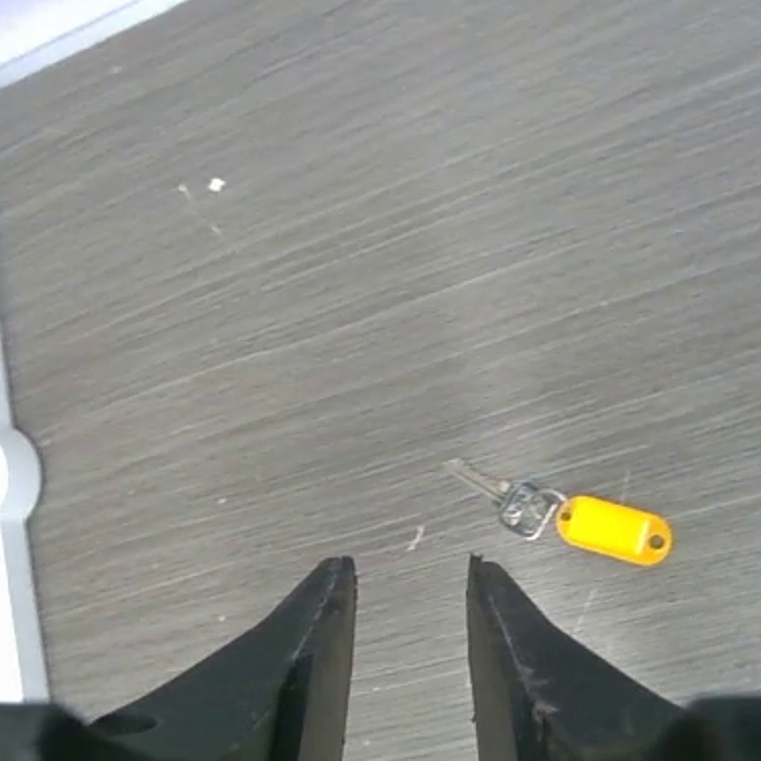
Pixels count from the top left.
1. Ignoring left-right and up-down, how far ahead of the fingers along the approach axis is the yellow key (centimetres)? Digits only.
12.0
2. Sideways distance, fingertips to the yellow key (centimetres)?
right by 8.0
